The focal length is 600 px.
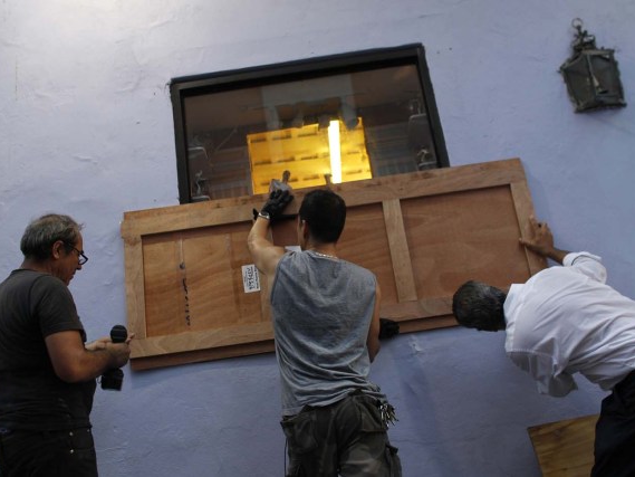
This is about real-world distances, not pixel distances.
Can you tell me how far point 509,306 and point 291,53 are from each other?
74.7 inches

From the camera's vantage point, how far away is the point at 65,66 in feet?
11.3

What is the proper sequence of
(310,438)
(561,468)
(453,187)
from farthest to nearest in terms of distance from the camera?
(453,187) → (561,468) → (310,438)

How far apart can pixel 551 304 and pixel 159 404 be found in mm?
1851

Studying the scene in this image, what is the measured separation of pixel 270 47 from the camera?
11.3 feet

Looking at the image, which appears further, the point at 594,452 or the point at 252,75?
the point at 252,75

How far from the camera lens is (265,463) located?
2.81m

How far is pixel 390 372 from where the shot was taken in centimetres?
290

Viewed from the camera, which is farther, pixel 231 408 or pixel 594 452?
pixel 231 408

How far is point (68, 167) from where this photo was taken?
328 centimetres

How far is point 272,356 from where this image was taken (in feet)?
9.63

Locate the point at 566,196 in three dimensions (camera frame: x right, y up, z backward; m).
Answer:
(1.31, 0.22, -3.12)

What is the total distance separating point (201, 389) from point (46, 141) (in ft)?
5.37

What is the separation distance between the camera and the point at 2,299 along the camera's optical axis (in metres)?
2.24

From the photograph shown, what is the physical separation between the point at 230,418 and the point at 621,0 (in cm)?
316

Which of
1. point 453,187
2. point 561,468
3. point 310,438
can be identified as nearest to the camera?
point 310,438

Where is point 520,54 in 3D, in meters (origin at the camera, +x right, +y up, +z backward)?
(1.15, 1.04, -3.36)

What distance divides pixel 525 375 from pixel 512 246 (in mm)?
644

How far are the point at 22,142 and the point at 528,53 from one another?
2871 millimetres

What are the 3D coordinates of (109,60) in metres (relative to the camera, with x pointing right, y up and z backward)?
(-1.19, 1.01, -3.44)

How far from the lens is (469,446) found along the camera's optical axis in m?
2.80

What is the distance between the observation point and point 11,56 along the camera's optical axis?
11.5 feet
